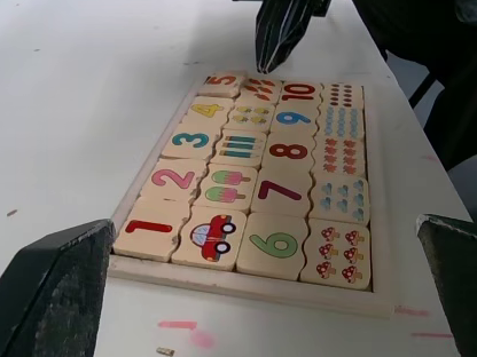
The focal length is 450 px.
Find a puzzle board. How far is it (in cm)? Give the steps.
Location: (253, 200)
Opposite edges: (141, 168), (385, 203)
Size in pixels = sqrt((385 - 141)**2 + (203 - 168)**2) = 246 px
Physical size ~ 12.9 cm
Depth = focal length * physical size / size in pixels = 450 * 12.9 / 246 = 23.6 cm
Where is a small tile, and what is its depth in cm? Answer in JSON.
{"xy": [149, 232], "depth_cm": 20.7}
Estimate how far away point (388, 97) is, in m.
0.315
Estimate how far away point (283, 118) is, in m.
0.285
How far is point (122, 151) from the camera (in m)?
0.269
